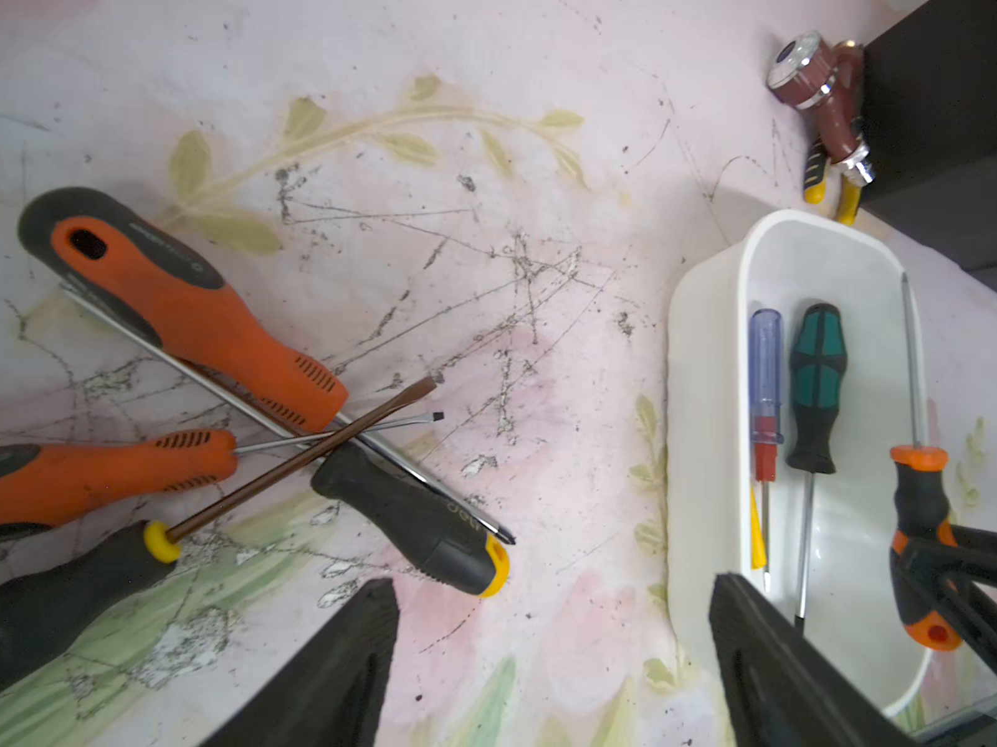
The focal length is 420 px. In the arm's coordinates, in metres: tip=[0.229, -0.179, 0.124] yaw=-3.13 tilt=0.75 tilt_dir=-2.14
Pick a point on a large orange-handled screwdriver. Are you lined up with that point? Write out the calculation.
Large orange-handled screwdriver: pixel (152, 281)
Where the gripper would land if lowered straight down: (459, 523)
Offset right in the picture ≈ -0.100 m
Offset up in the picture ≈ 0.079 m
Picture right, in the arm's axes = (cos(yaw), sin(yaw)) = (cos(-3.13), sin(-3.13)) = (-1.000, -0.012)
Picture up, in the arm's axes = (-sin(yaw), cos(yaw)) = (0.012, -1.000)
Move = offset right × picture right + offset up × picture up = -0.100 × (-1.000, -0.012) + 0.079 × (0.012, -1.000) = (0.101, -0.078) m
Target = tip + move = (0.229, -0.179) + (0.101, -0.078) = (0.330, -0.257) m
Distance to move = √(0.101² + (-0.078)²) = 0.128 m
Lined up (within 0.02 m)? 0.128 ≥ 0.02, so no
